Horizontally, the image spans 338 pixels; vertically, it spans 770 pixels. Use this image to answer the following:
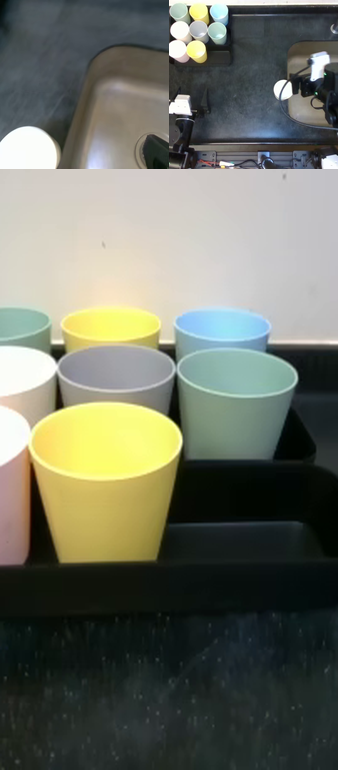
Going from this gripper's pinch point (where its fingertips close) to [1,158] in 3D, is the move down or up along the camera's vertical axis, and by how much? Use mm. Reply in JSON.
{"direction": "down", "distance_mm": 58}

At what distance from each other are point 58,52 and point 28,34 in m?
0.09

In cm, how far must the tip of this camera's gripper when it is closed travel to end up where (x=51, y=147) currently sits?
9.9

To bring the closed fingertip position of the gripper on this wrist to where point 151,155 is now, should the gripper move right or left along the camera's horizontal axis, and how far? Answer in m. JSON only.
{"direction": "right", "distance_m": 0.049}

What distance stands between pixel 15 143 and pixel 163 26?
0.35 meters

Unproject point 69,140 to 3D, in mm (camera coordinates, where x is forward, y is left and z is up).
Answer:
(276, 27, -101)

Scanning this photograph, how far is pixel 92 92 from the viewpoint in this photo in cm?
42.9

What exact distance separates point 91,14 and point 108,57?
0.10 meters

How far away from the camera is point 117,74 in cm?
43.0

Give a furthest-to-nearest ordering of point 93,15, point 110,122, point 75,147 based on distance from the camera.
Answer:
1. point 110,122
2. point 75,147
3. point 93,15

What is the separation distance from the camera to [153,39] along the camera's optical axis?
32.4 centimetres

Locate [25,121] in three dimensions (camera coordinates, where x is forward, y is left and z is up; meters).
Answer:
(0.272, 0.108, -0.069)

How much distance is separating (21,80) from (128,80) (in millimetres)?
288

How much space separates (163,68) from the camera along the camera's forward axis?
374 mm

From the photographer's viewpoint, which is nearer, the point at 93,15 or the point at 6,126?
the point at 6,126

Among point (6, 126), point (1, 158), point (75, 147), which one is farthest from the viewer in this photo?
point (75, 147)

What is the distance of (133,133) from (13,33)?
0.39m

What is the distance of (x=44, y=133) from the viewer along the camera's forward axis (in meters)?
0.19

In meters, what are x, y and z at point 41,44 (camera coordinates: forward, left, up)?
(0.326, 0.094, 0.087)

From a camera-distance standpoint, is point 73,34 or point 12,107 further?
point 73,34

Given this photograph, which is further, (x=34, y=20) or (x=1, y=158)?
(x=34, y=20)

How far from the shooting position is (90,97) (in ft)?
1.39

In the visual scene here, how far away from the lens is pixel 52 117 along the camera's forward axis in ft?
0.90

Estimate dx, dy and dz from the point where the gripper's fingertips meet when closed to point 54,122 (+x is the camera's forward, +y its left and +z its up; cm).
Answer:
(17.4, 4.5, -3.3)

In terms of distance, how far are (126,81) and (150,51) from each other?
0.445 ft

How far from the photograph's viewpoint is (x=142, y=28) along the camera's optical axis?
33.3 centimetres

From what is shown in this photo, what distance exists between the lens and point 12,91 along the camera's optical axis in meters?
0.29
